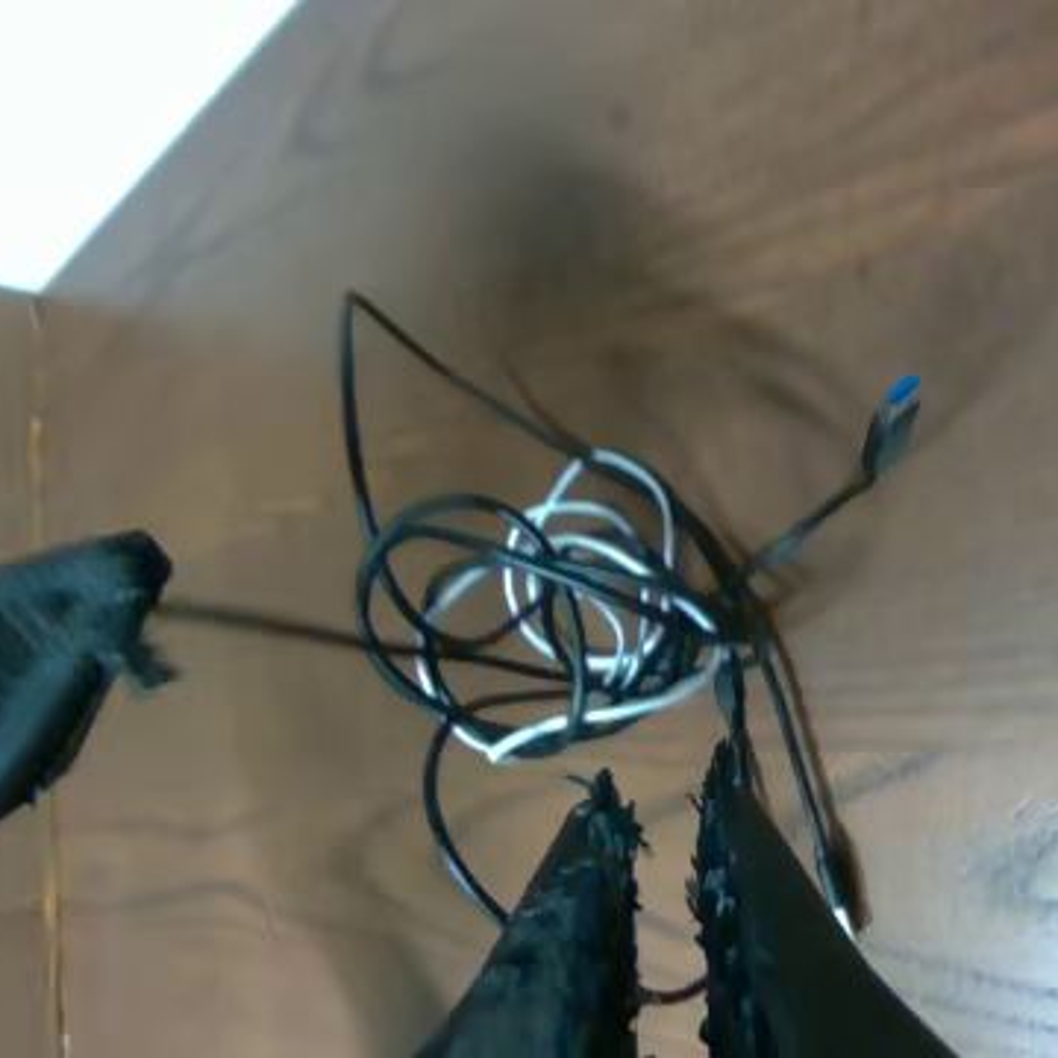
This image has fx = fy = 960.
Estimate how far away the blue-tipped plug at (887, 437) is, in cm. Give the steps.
Actual span ≈ 3.6 cm
Edges: (875, 473), (907, 378)
Span in pixels = √((907 − 875)² + (473 − 378)²) = 100 px
Distance = focal length × actual span ÷ span in pixels = 960 × 3.6 ÷ 100 = 34.6 cm
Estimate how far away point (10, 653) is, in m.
0.232
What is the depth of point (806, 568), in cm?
36.6
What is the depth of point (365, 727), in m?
0.559
